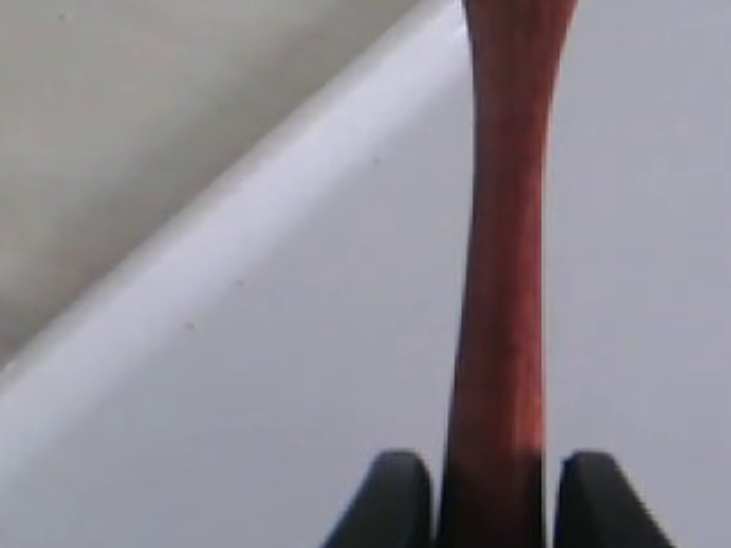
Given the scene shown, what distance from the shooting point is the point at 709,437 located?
25.1 cm

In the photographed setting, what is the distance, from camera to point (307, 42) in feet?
0.97

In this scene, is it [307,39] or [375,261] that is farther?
[307,39]

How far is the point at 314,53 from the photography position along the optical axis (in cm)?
29.3

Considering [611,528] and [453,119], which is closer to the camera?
[611,528]

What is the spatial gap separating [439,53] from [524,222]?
175mm

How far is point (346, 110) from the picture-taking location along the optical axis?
0.28 meters

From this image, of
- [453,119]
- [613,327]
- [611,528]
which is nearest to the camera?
[611,528]

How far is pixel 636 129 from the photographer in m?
0.28

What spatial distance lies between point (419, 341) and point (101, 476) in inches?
3.04

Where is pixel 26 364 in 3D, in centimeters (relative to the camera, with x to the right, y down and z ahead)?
(-7.6, 2.0, 26.8)

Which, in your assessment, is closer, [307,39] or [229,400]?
[229,400]

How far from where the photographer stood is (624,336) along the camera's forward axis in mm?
260

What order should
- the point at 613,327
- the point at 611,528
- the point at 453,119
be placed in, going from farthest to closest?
the point at 453,119
the point at 613,327
the point at 611,528

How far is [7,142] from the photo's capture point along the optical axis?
0.29 m

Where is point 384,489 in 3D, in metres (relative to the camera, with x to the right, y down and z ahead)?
(0.002, 0.020, 0.106)

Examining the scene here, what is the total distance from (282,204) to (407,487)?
0.584 feet

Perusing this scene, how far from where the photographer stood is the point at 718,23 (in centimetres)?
28.1

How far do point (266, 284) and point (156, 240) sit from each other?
0.03 metres

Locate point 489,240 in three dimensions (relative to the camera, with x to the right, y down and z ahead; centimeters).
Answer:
(1.3, -0.3, 11.7)

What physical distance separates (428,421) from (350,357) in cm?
2.4

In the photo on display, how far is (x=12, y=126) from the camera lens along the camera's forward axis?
0.30 meters
